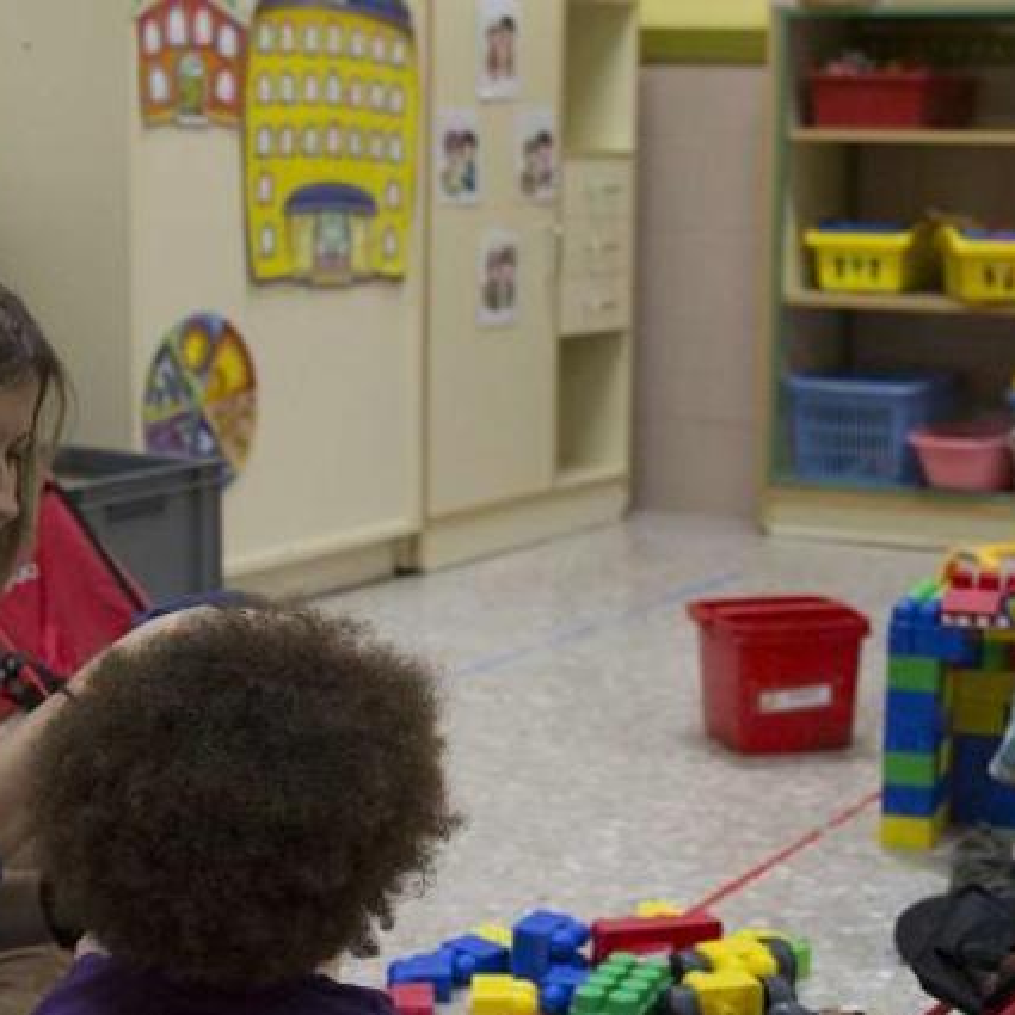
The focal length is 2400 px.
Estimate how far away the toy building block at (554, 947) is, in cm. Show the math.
Edges: (510, 943), (588, 942)
Actual size ~ 9.6 cm
Size in the image = sqrt((588 - 510)**2 + (943 - 942)**2) = 78 px
Distance = focal length * actual size / size in the image = 2400 * 9.6 / 78 = 295.4 cm
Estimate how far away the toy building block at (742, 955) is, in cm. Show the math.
Edges: (695, 948), (776, 960)
Actual size ~ 9.9 cm
Size in the image = sqrt((776 - 695)**2 + (960 - 948)**2) = 82 px
Distance = focal length * actual size / size in the image = 2400 * 9.9 / 82 = 289.8 cm
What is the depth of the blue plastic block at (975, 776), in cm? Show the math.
Edges: (977, 735), (977, 825)
Actual size ~ 13.5 cm
Size in the image = 825 - 735 = 90 px
Distance = focal length * actual size / size in the image = 2400 * 13.5 / 90 = 360.0 cm
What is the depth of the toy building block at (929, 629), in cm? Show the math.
Edges: (886, 641), (976, 642)
Actual size ~ 13.1 cm
Size in the image = sqrt((976 - 886)**2 + (642 - 641)**2) = 90 px
Distance = focal length * actual size / size in the image = 2400 * 13.1 / 90 = 349.3 cm
